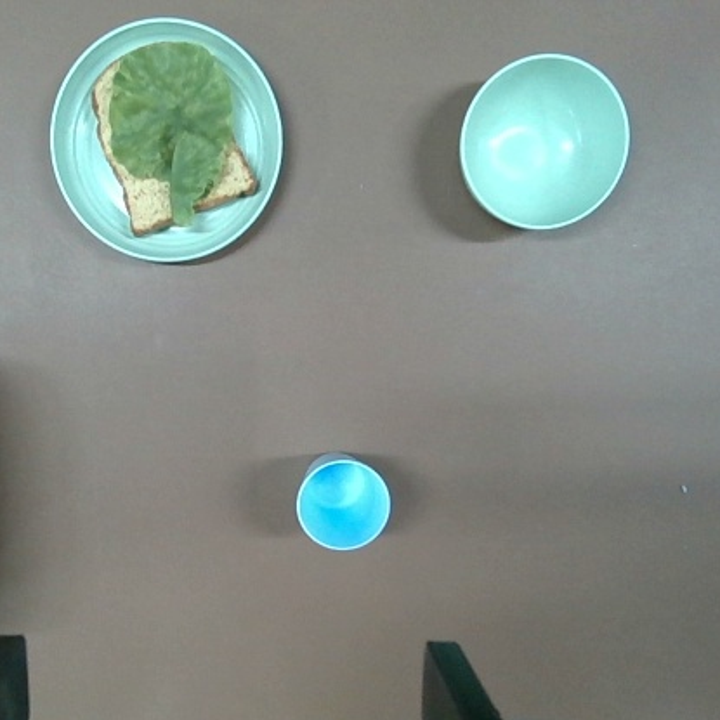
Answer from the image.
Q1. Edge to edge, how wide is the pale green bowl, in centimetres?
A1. 13.4cm.

